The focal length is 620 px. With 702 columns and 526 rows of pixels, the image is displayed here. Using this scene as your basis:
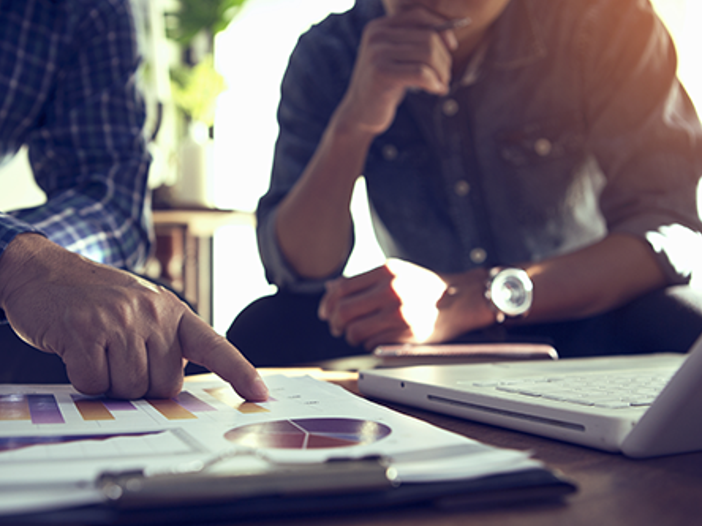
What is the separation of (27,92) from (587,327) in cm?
91

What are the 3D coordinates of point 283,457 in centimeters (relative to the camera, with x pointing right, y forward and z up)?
(-3, 24, -8)

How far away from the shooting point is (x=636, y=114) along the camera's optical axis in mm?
1065

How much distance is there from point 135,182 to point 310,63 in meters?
0.46

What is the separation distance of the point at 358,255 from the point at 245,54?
1.10 meters

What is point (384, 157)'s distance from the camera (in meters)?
1.21

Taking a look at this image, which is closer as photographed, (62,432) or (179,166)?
(62,432)

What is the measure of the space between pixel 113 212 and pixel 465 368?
590 mm

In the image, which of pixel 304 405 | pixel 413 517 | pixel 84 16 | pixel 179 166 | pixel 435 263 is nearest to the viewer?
pixel 413 517

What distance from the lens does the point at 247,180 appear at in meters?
2.87

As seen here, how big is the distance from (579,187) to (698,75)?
1.08m

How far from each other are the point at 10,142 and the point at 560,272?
0.85 metres

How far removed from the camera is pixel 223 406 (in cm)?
36

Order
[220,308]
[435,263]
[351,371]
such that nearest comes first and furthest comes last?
[351,371] < [435,263] < [220,308]

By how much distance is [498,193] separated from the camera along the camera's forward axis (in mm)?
1187

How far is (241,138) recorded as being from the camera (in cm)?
287

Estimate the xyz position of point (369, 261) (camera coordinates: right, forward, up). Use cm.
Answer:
(8, 268, 1)

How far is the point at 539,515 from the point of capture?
0.76ft

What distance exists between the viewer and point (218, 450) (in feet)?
0.82

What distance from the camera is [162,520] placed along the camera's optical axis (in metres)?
0.20

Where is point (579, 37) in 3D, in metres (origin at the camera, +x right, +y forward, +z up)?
(0.40, 1.13, 0.39)

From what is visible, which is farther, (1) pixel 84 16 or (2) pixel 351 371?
(1) pixel 84 16

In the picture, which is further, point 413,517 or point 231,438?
point 231,438
